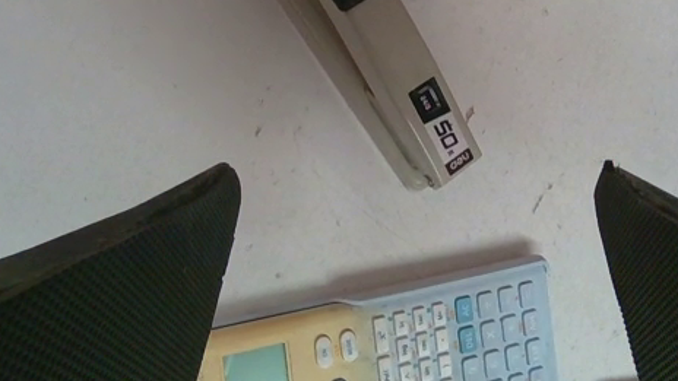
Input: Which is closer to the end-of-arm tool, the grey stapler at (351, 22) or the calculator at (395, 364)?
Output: The grey stapler
